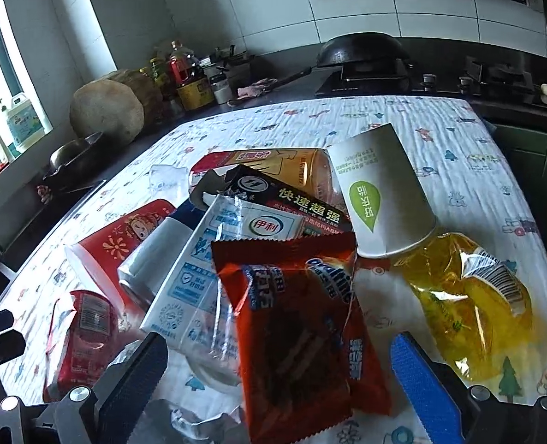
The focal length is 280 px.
the white paper cup at pixel (378,191) depth:
6.8 inches
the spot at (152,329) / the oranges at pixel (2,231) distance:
can't see any oranges
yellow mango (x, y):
can't see any yellow mango
the spot at (474,342) observed depth:
4.5 inches
can see the yellow bag:
yes
the orange snack wrapper at pixel (295,334) depth estimate:
4.9 inches
